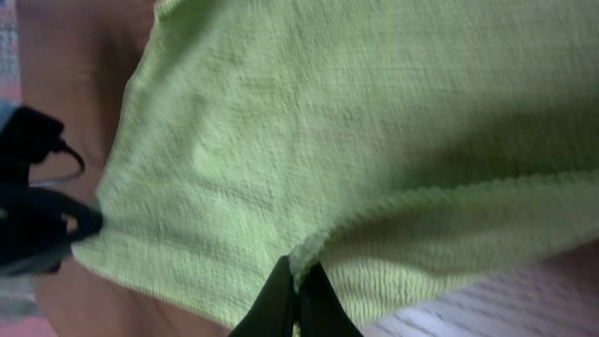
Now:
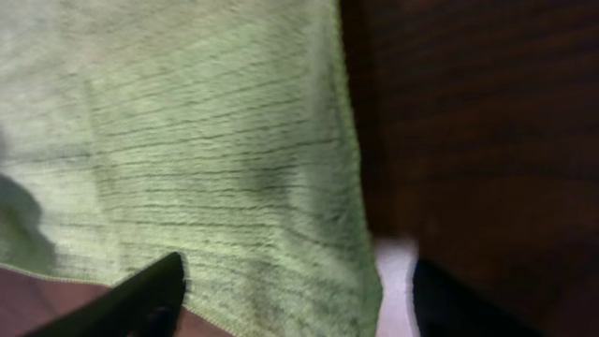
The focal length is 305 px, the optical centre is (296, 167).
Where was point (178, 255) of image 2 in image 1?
on the gripper
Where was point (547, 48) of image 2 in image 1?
out of view
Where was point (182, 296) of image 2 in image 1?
on the gripper
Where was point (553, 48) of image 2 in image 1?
out of view
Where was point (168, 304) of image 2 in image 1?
on the gripper
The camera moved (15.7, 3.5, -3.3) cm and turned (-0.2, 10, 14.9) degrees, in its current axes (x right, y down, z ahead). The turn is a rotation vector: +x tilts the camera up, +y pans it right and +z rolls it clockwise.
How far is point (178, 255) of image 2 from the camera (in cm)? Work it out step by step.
Same point in image 1: it moves with the camera, so can't triangulate
Estimated depth ~ 9.2 cm
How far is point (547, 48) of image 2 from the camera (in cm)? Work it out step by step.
Same point in image 1: out of view, so can't triangulate
Estimated depth ~ 7.0 cm
